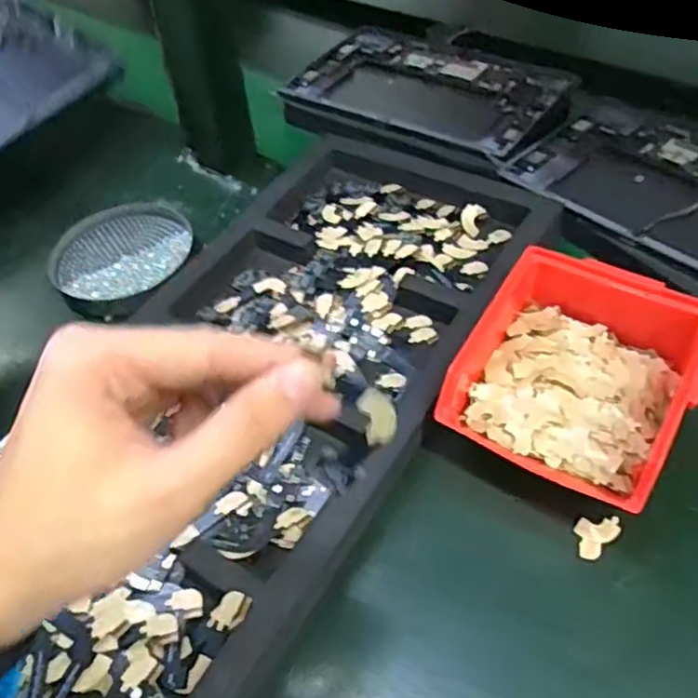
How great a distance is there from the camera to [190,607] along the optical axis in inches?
13.95

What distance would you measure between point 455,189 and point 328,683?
0.385 metres

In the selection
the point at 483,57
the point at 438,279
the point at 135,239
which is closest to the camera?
the point at 438,279

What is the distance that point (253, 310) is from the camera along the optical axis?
0.491 m

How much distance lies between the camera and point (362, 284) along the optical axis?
0.489 m

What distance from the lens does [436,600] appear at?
1.223 feet

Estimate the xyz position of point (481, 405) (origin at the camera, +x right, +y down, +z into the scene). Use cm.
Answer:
(8.1, 3.4, 41.1)

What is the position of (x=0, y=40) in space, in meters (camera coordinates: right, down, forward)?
(-0.341, -0.302, 0.658)

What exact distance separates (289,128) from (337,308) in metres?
0.287

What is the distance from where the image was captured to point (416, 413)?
400 mm

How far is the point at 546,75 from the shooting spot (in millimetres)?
664

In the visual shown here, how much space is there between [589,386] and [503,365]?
0.053m

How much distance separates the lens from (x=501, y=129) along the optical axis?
0.606 metres

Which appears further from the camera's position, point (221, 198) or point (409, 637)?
point (221, 198)

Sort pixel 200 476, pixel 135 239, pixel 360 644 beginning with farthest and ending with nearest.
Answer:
pixel 135 239 → pixel 360 644 → pixel 200 476

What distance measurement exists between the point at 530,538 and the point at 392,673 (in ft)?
0.348

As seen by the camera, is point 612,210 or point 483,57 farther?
point 483,57

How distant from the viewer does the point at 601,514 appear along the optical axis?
1.249 ft

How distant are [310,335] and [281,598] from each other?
0.187 m

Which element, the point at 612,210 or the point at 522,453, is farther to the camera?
the point at 612,210

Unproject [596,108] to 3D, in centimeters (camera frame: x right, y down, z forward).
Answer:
(22.7, -22.1, 61.9)

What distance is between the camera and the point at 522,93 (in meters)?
0.649

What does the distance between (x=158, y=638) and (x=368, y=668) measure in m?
0.110
